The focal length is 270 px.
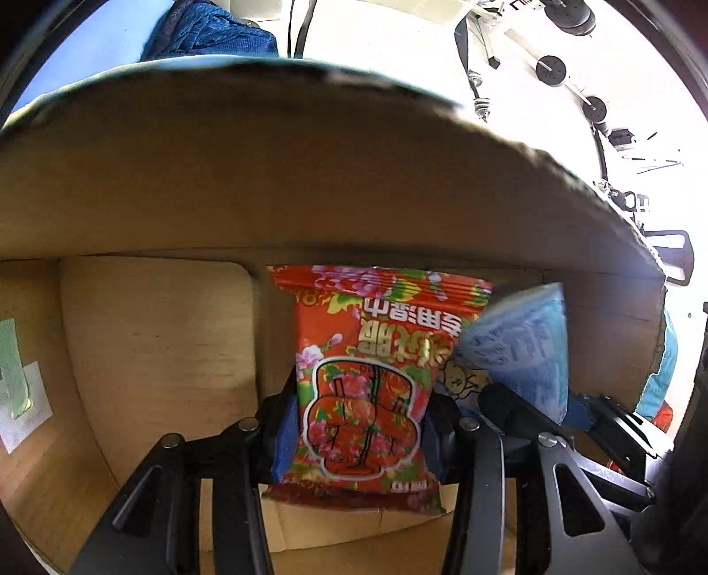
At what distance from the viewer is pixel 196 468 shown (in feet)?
0.184

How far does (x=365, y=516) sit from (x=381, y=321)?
184mm

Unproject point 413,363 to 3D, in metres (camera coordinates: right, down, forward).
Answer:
(0.019, 0.022, 0.088)

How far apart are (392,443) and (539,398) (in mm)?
77

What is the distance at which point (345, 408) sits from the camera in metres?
0.089

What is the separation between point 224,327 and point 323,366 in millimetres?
55

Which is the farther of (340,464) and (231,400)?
(231,400)

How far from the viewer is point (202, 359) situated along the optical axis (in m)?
0.110

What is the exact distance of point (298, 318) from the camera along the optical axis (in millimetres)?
90

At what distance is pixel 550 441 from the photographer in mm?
61

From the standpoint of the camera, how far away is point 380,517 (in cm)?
16.8

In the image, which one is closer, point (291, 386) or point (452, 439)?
point (452, 439)

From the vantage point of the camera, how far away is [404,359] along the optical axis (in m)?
0.088

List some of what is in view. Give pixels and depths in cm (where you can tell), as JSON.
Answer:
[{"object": "open cardboard box", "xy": [309, 177]}, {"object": "blue packet", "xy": [522, 349], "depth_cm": 9.9}, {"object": "red flowered snack packet", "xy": [363, 389], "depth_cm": 8.9}]

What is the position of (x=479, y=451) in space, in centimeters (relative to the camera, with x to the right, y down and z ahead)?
(3.3, 4.3, 6.0)

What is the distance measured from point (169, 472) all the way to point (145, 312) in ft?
0.265

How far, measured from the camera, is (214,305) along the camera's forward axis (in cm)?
10.8
